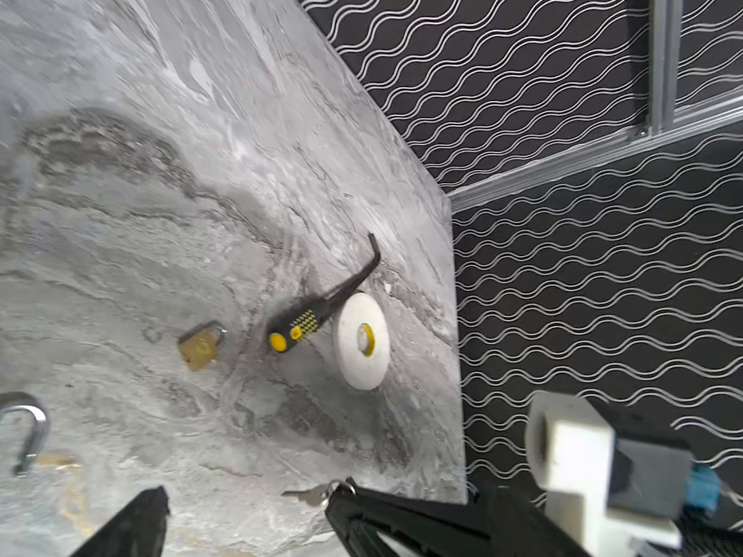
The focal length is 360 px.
If I flick the brass padlock seen at (196, 346) sideways toward whichever left-or-right border of the image is closest, does it go left or right? Left.
Which way, right or left, should you tell someone standing in front of the camera and facing it to turn so the brass padlock seen at (196, 346) is straight ahead? Right.
